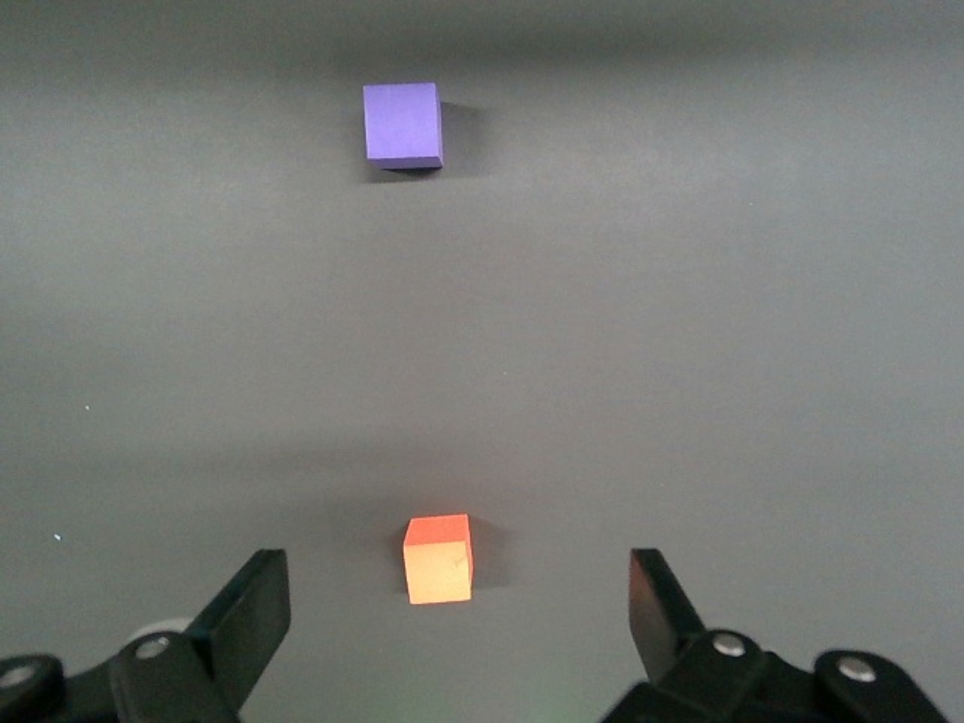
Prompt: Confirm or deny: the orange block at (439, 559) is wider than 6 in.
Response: no

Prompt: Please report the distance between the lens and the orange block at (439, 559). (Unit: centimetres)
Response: about 55.9 cm

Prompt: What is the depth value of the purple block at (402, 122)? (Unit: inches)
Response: about 19.4 in

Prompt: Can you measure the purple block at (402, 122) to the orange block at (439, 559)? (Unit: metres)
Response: about 0.399 m

